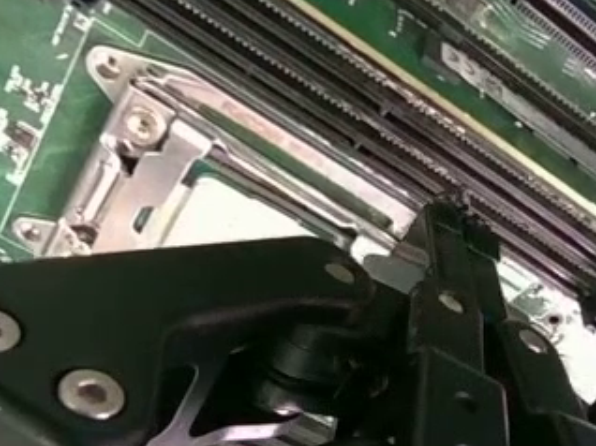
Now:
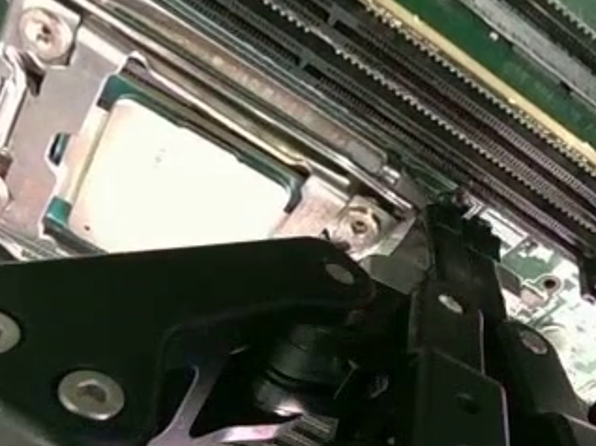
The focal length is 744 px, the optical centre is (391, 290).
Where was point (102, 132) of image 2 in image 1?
[182, 205]
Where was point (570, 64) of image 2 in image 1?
[573, 142]
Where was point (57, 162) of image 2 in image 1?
[139, 230]
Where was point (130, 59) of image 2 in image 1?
[213, 145]
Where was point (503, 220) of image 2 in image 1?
[515, 267]
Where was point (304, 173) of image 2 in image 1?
[352, 233]
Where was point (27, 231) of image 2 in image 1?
hidden
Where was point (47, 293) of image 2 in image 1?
on the gripper
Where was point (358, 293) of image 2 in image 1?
on the gripper
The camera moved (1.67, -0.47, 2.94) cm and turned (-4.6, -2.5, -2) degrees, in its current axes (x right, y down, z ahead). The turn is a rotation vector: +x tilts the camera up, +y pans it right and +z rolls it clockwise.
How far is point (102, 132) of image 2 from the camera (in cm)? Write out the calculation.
Match in image 1: (182, 205)
Lens distortion: small
Without the rotation = (182, 205) rotated by (4.6, 2.5, 2) degrees = (218, 138)
Disparity in x = 218 - 102 = 116 px
Pixels from centre = 218 - 391 = -173 px
Depth = (focal length * move right - pixels from centre * move ahead) / disparity = (744 * 1.67 - (-173) * 2.94) / 116 = (1242.48 - (-508.62)) / 116 = 1751.1 / 116 = 15.1 cm
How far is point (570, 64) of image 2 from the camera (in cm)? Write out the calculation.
Match in image 1: (573, 142)
Lens distortion: small
Without the rotation = (573, 142) rotated by (4.6, 2.5, 2) degrees = (618, 84)
Disparity in x = 618 - 570 = 48 px
Pixels from centre = 618 - 391 = 227 px
Depth = (focal length * move right - pixels from centre * move ahead) / disparity = (744 * 1.67 - 227 * 2.94) / 48 = (1242.48 - 667.38) / 48 = 575.1 / 48 = 12.0 cm
